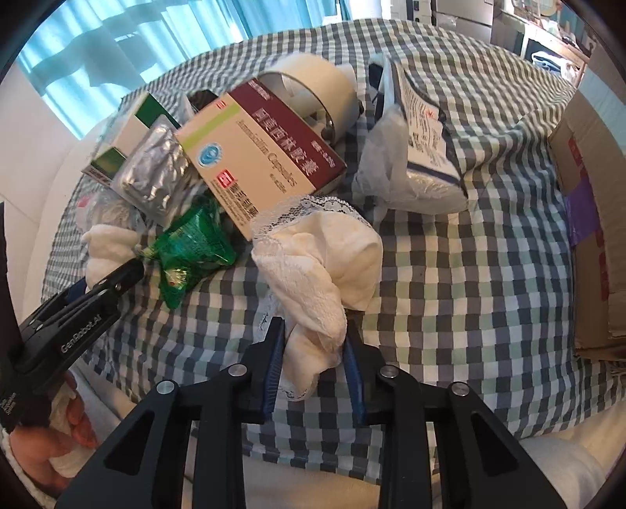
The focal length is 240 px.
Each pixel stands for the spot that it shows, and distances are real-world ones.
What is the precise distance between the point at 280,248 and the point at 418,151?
0.300 ft

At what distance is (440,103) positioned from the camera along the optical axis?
17.5 cm

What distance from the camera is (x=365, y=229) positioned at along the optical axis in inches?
3.94

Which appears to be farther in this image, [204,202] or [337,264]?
[204,202]

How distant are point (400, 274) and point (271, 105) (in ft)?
0.447

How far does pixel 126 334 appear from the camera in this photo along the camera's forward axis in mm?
160

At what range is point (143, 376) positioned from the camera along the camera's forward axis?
5.54 inches

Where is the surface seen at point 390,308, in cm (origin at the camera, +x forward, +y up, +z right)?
(13.0, -2.6, 4.4)

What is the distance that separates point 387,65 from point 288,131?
7.3 centimetres

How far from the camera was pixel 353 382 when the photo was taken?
7.7 cm

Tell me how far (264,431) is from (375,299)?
10.5 cm

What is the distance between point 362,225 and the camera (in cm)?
10.1

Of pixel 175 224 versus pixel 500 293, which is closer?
pixel 500 293

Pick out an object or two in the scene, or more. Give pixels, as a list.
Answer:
- white lace-edged cloth (321,269)

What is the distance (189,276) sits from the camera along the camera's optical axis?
0.517 ft

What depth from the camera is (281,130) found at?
0.134 metres

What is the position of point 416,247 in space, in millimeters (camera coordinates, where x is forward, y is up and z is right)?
(139, 9, 63)

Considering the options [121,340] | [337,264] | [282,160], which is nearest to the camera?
[337,264]
